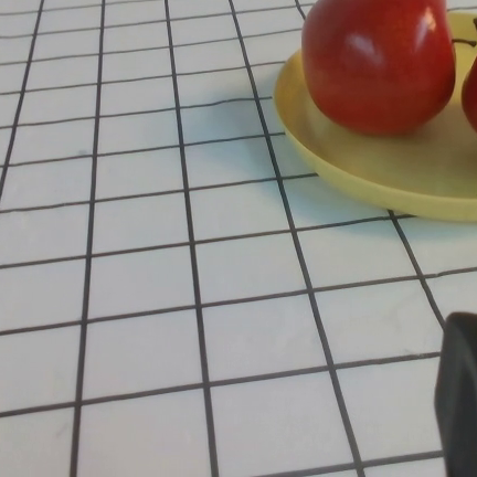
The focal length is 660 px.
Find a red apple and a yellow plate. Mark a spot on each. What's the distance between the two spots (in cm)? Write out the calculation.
Red apple: pixel (378, 54), depth ≈ 31.0 cm
Yellow plate: pixel (442, 172), depth ≈ 33.4 cm
Offset in the image plane ≈ 6.5 cm
Depth offset = 33.4 − 31.0 = 2.4 cm
Straight-line distance = √(offset in the image plane² + depth offset²) = √(6.5² + 2.4²) = 6.9 cm
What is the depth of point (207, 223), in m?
0.319
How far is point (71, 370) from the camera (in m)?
0.262
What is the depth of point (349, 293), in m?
0.281
